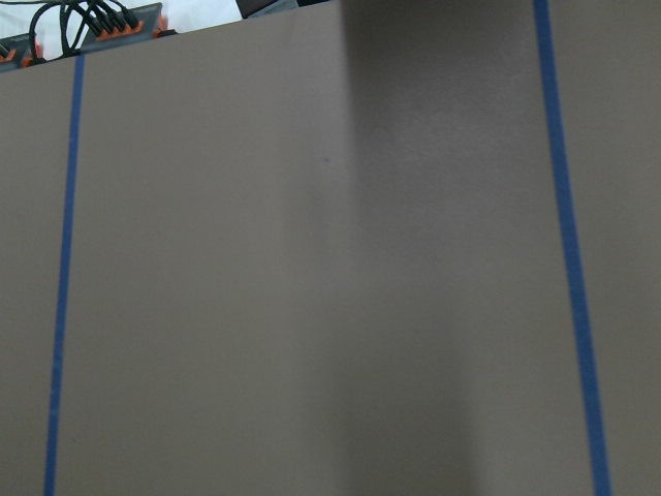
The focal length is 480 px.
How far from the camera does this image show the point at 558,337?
313 millimetres

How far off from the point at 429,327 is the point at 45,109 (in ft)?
1.321

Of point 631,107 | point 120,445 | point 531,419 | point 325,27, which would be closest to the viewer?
point 531,419

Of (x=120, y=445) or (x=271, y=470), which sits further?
(x=120, y=445)

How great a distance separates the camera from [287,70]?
0.397 metres

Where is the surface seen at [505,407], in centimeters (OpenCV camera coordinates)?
(11.4, 10.6, 31.3)

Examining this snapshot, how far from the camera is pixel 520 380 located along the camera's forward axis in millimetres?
314

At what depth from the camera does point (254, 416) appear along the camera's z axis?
349 mm

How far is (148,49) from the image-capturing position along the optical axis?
0.434 metres

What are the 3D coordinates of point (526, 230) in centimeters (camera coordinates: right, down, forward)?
(13.4, -1.1, 33.0)

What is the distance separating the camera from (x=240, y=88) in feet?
1.325

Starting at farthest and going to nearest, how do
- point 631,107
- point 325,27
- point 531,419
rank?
point 325,27 → point 631,107 → point 531,419

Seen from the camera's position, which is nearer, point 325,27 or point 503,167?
point 503,167

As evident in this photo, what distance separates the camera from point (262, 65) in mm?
403

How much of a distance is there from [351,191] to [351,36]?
13.1 cm

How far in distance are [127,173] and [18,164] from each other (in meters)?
0.120

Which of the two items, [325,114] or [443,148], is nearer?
[443,148]

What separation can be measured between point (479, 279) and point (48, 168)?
1.273ft

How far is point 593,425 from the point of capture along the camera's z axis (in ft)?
0.982

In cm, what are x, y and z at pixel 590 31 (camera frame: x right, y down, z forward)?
(18.7, -15.6, 34.5)

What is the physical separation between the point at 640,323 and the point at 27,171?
51.2cm

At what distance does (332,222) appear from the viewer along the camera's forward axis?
1.192 feet

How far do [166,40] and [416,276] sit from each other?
0.308m
